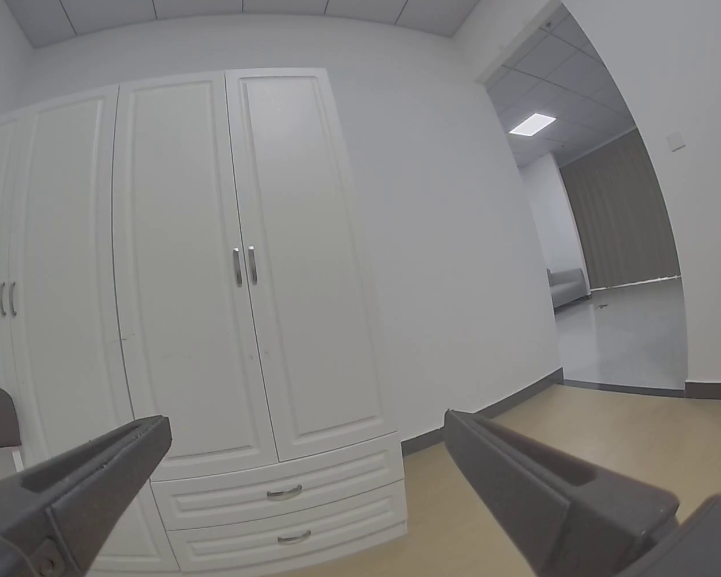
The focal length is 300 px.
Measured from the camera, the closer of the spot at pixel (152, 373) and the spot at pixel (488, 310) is the spot at pixel (152, 373).
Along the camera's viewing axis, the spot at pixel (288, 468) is 2.7 feet out.
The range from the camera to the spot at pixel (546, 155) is 17.1 feet.
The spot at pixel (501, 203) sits 6.6 feet from the camera.
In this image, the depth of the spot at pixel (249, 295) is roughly 2.7 feet.
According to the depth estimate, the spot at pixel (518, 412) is 5.9 feet from the camera.
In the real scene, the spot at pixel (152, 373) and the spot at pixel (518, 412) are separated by 6.7 feet, point to point.
